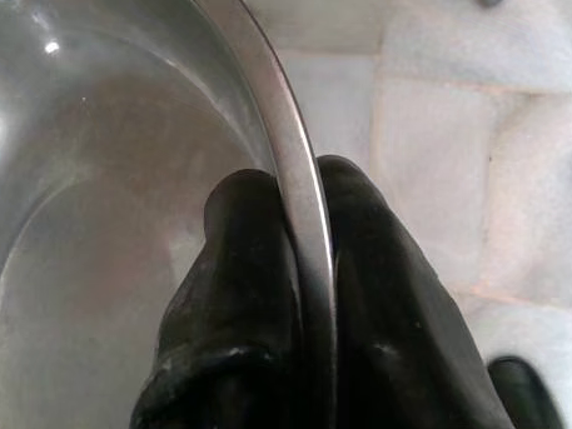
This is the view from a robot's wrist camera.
Depth-wise, which is further back, the empty steel plate seen at x=76, y=250 or pixel x=507, y=324?
That's pixel x=507, y=324.
Depth of pixel x=528, y=234 from the viewer? No need to be exact.
Maybe 58 cm.
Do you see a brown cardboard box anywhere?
No
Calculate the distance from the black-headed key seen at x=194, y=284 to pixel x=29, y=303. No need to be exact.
I don't see the black-headed key anywhere in the frame.
